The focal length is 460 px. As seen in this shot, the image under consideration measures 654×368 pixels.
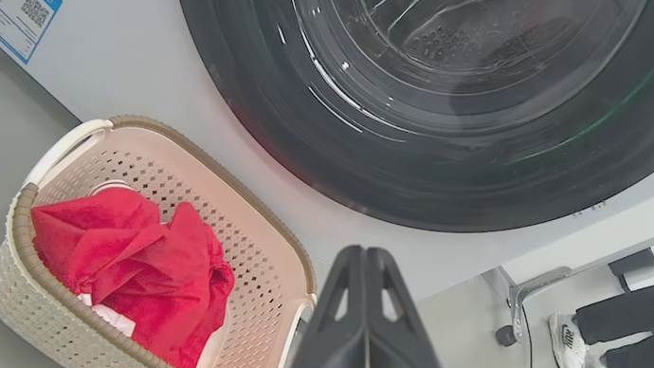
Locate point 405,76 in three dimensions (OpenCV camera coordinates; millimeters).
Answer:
(81, -110, 473)

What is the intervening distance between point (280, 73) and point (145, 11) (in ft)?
0.50

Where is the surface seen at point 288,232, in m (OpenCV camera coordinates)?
(-0.044, 0.059, 0.551)

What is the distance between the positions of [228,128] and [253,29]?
119 millimetres

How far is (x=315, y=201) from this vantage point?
54.9cm

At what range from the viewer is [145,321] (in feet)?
1.52

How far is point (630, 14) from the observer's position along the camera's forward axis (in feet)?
1.20

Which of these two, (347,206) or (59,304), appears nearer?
(59,304)

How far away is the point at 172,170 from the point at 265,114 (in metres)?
0.14

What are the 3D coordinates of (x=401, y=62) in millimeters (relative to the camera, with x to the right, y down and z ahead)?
(76, -123, 471)

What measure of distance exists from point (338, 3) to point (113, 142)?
27.1cm

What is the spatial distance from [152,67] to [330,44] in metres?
0.19

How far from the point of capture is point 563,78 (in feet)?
1.34

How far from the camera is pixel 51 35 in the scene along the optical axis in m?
0.52

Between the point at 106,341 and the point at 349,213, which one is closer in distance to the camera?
the point at 106,341

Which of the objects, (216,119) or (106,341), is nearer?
(106,341)

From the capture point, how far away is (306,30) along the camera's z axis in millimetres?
454

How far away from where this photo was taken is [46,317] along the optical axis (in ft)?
1.25

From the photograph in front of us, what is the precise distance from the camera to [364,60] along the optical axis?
1.544 feet

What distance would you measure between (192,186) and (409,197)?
0.25 metres

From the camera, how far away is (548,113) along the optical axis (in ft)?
1.36
